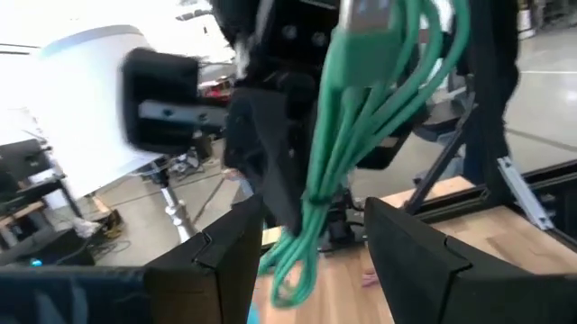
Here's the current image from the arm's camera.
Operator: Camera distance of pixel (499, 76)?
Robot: About 0.558 m.
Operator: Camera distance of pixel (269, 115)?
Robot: About 0.159 m.
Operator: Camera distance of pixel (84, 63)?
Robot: About 0.401 m.
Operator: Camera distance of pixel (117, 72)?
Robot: About 0.421 m.
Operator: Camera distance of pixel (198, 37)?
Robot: About 4.544 m.
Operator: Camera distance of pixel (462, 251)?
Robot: About 0.066 m.
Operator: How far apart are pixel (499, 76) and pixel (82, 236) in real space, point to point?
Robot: About 4.431 m.
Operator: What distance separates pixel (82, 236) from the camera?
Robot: About 3.623 m.
